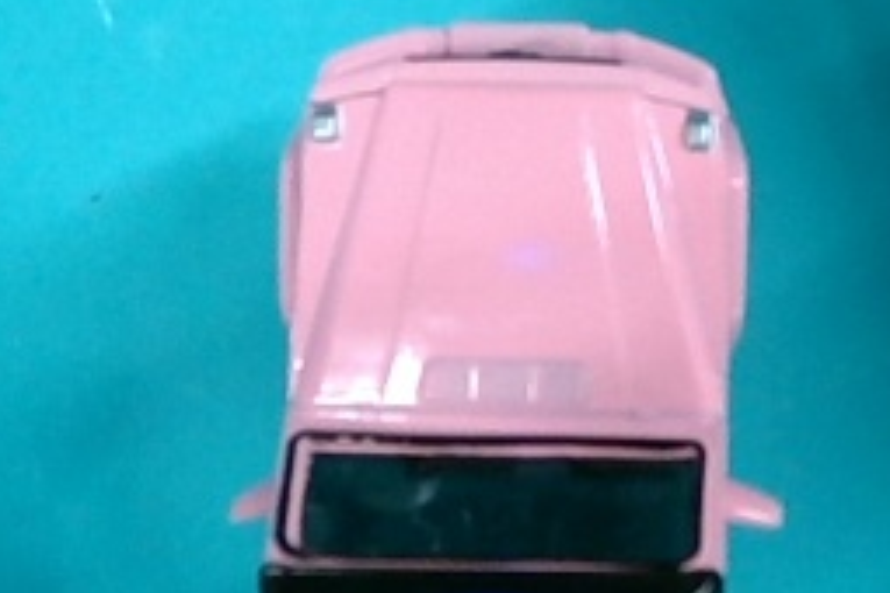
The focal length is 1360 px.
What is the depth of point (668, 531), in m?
0.134
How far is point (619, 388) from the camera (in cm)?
13.8
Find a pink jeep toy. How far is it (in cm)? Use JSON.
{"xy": [511, 197], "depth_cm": 14.1}
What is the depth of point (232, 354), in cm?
22.0
